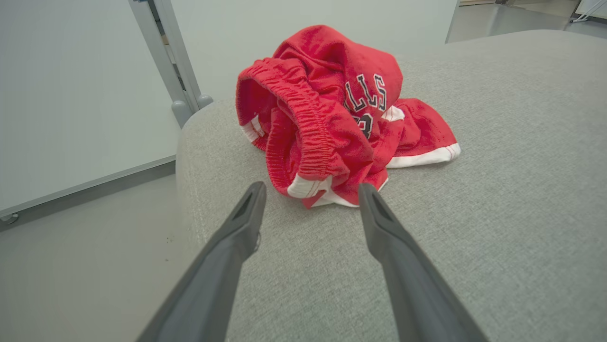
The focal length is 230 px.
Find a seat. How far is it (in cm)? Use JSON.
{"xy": [498, 213], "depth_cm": 16.7}
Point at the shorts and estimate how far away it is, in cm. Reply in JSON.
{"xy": [327, 109], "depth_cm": 15.4}
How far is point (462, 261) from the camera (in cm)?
14.6
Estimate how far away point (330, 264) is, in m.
0.157
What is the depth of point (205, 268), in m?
0.068
